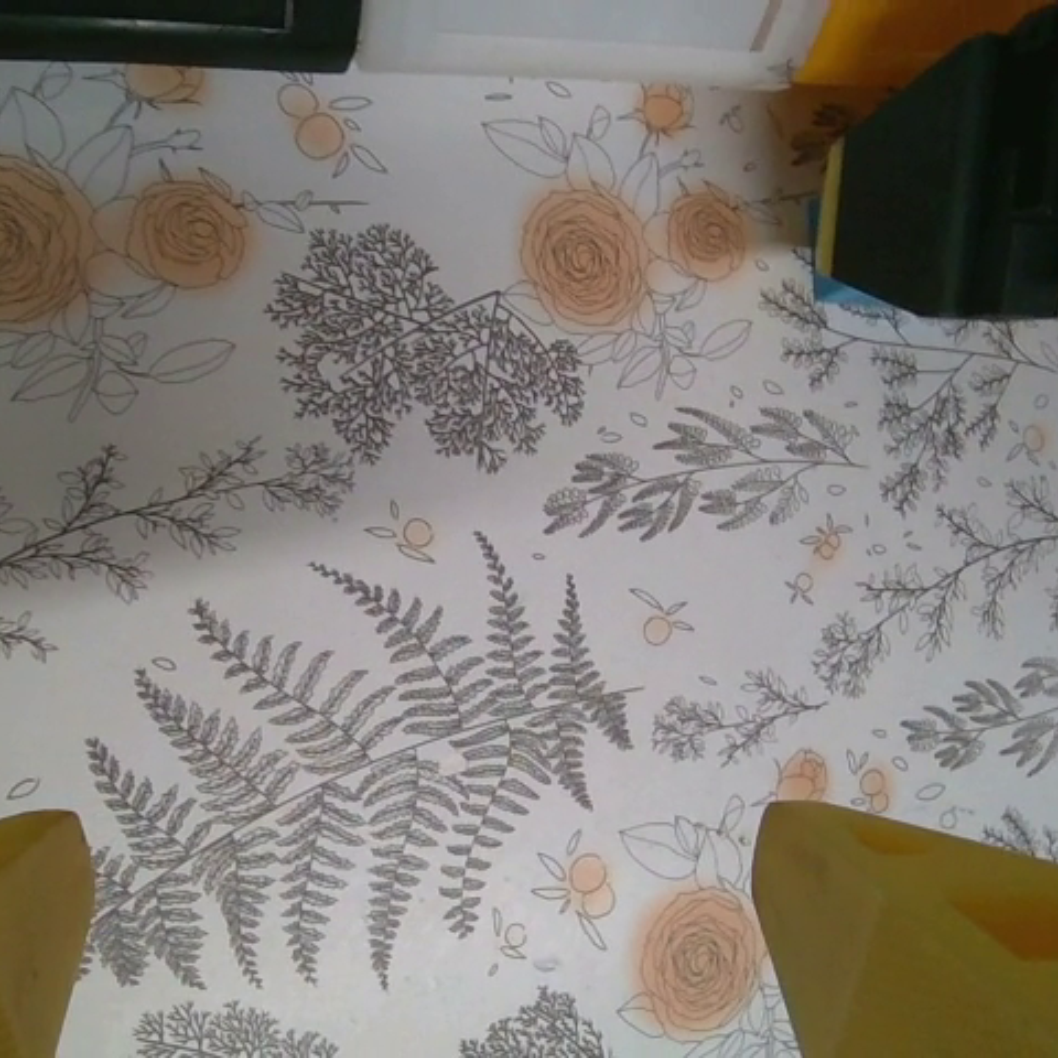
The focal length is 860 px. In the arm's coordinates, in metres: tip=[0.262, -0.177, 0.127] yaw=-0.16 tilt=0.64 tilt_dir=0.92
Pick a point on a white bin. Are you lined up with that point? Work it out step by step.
White bin: pixel (576, 34)
Spot straight below the gripper: (260, 728)
Error right in the image ≈ 0.066 m
Error up in the image ≈ 0.160 m
Image right, in the arm's axes = (cos(yaw), sin(yaw)) = (cos(-0.16), sin(-0.16)) = (0.987, -0.159)
Image up, in the arm's axes = (-sin(yaw), cos(yaw)) = (0.159, 0.987)
Move = error right × image right + error up × image up = 0.066 × (0.987, -0.159) + 0.160 × (0.159, 0.987) = (0.091, 0.147) m
New position = tip + move = (0.262, -0.177) + (0.091, 0.147) = (0.353, -0.030) m
Length of the move = √(0.091² + 0.147²) = 0.173 m
Lined up (within 0.02 m)? 0.173 ≥ 0.02, so no
